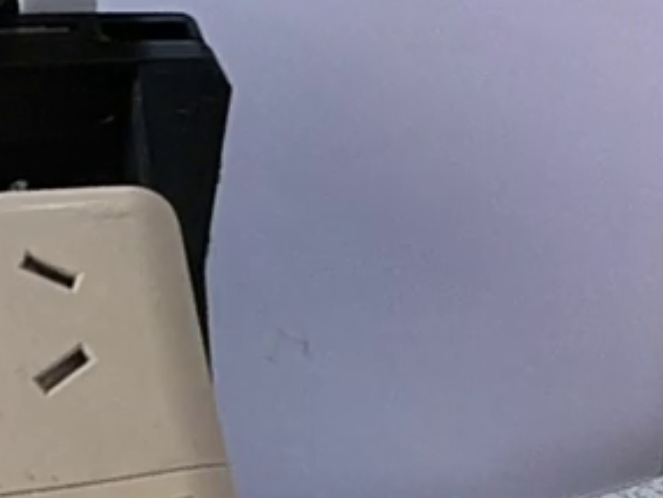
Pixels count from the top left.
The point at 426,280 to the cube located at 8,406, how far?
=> 628 mm
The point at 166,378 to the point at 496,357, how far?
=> 680 mm
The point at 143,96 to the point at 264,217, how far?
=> 501 mm
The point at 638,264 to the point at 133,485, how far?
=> 748 mm
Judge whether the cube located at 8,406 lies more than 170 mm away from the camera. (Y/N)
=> N
